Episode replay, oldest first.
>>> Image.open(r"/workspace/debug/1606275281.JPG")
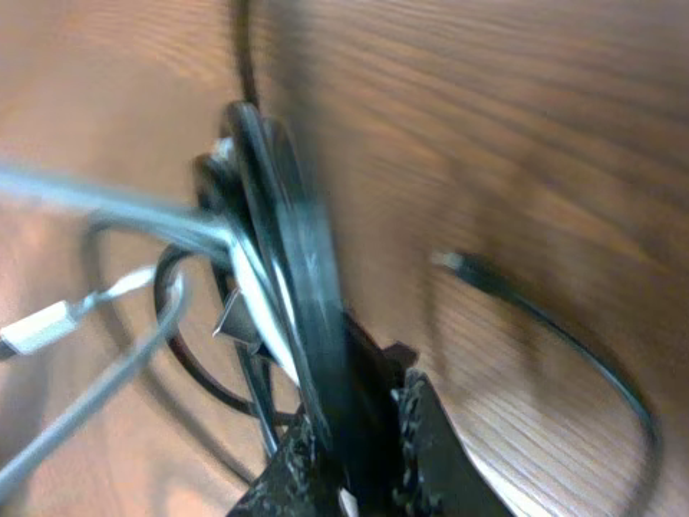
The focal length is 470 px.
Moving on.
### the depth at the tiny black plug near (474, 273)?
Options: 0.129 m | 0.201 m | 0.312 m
0.201 m

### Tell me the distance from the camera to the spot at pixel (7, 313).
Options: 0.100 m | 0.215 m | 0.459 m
0.459 m

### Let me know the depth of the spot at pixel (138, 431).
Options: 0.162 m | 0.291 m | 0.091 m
0.291 m

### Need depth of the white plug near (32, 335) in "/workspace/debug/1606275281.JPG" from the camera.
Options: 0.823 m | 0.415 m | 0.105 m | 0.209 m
0.415 m

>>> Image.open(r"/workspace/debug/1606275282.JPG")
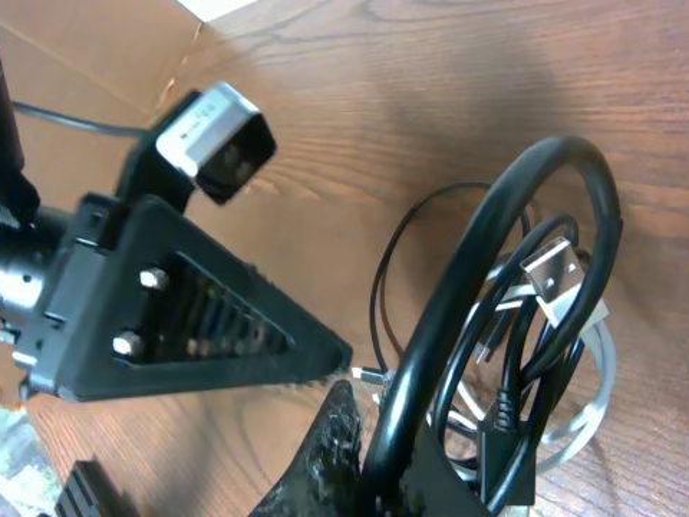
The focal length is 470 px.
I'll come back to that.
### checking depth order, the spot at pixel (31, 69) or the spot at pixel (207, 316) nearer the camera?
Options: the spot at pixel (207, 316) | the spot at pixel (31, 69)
the spot at pixel (207, 316)

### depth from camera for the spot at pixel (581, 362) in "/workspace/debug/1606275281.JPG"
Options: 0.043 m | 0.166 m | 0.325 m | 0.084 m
0.166 m

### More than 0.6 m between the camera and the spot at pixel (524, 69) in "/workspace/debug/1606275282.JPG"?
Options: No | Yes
No

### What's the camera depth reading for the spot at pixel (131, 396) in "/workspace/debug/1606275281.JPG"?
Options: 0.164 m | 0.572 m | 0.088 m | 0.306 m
0.306 m

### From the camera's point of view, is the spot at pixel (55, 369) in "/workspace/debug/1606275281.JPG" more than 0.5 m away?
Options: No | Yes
No

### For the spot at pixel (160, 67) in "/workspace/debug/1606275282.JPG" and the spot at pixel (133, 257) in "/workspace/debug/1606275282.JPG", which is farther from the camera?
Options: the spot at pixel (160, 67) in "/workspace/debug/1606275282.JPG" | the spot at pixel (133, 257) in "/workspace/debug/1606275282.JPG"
the spot at pixel (160, 67) in "/workspace/debug/1606275282.JPG"

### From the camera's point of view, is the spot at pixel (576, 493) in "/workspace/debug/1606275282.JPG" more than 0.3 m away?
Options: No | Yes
No

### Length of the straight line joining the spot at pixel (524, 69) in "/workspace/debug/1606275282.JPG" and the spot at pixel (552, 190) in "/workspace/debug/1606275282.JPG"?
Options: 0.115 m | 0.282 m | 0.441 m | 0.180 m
0.115 m

